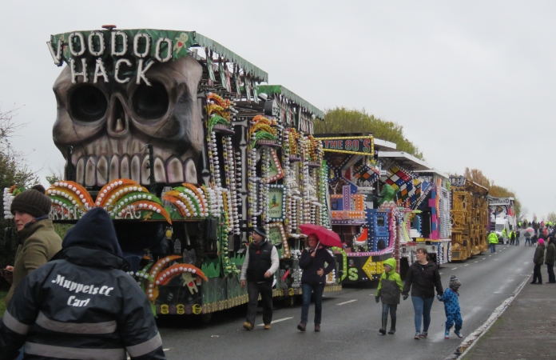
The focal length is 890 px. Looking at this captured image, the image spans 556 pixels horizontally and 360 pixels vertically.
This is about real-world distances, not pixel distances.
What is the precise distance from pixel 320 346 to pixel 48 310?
906cm

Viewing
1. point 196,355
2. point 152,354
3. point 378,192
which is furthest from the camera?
point 378,192

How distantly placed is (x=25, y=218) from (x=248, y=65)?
35.3ft

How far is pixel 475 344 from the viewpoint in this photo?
1262 centimetres

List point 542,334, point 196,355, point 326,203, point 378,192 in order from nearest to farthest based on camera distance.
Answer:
point 196,355
point 542,334
point 326,203
point 378,192

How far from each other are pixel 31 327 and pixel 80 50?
10587 millimetres

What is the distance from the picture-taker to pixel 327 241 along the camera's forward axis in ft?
50.1

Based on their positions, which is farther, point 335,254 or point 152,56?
point 335,254

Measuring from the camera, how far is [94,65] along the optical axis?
14.7 metres

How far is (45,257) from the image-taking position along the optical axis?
6539mm

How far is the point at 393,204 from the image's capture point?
27.7 metres

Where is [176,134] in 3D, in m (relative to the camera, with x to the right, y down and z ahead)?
(-1.64, -0.74, 14.36)

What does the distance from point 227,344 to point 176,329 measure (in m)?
2.11

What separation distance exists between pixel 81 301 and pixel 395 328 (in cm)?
1185

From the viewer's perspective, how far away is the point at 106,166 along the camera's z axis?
48.5 ft

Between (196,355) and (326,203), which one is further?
(326,203)

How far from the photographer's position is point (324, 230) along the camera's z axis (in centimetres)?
1548

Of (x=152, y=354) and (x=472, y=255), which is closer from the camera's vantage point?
(x=152, y=354)

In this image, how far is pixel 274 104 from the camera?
18562 mm

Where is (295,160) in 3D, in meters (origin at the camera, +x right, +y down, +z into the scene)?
(0.39, -0.43, 19.64)

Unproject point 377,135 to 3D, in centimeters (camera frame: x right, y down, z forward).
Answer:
(815, -363, 7331)

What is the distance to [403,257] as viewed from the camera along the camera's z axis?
29.7 m

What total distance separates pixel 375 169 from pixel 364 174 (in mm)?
523
